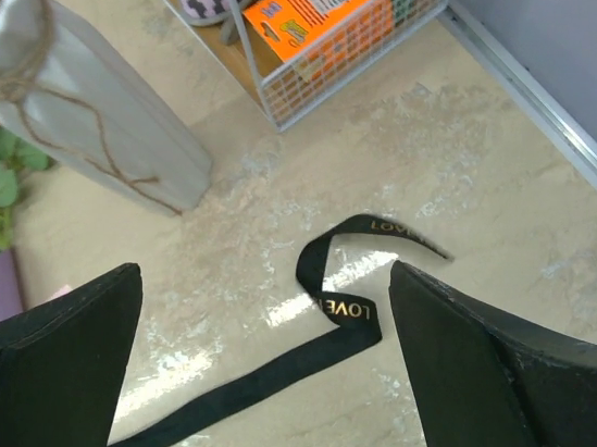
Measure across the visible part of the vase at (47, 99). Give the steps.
Real size ≈ 7.4 cm
Edge pixels: (22, 139), (94, 28)
Size in pixels = √((94 − 22)² + (139 − 28)²) = 132 px
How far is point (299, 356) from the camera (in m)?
0.349
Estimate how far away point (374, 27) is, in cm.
36.8
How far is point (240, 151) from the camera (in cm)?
40.9
